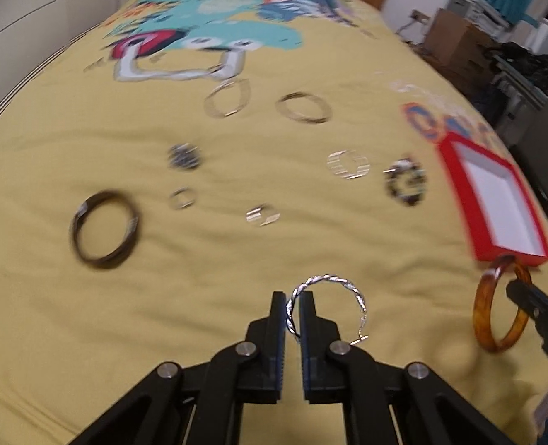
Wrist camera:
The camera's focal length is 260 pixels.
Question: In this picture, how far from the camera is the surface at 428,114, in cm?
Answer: Somewhere near 39 centimeters.

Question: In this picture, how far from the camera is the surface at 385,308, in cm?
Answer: Somewhere near 19 centimeters.

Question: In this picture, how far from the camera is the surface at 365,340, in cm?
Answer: Somewhere near 18 centimeters.

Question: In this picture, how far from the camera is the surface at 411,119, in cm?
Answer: Somewhere near 37 centimeters.

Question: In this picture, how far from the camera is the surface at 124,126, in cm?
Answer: Somewhere near 26 centimeters.

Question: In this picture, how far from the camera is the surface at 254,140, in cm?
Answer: Somewhere near 27 centimeters.

